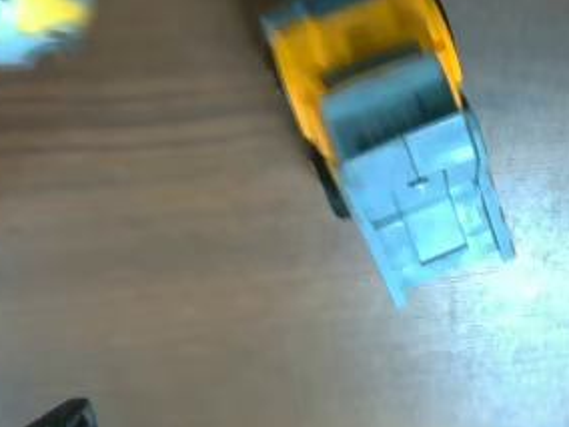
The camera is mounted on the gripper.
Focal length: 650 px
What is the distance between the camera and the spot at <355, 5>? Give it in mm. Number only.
205

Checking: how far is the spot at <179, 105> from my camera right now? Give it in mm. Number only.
258

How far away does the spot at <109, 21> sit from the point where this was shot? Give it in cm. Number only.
24.1

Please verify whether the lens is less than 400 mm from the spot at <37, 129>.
Yep

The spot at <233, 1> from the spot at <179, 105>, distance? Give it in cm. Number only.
4.6

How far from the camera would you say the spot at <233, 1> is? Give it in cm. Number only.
23.9

